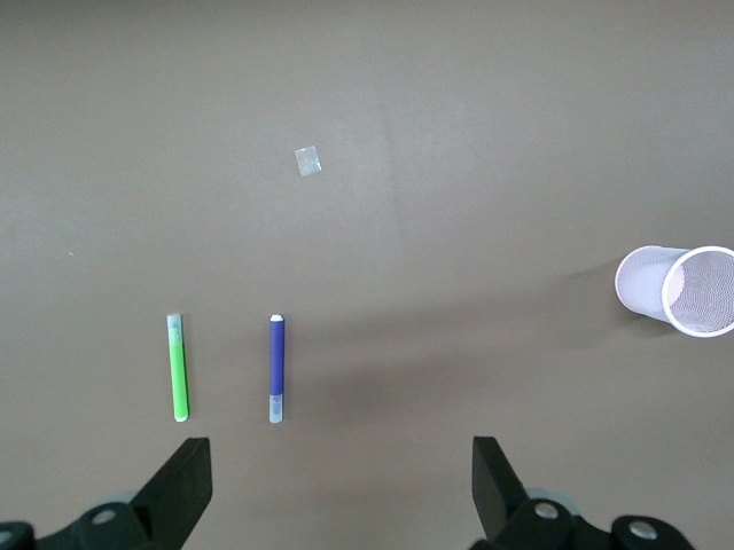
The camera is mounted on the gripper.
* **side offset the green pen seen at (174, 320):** 0.224 m to the left
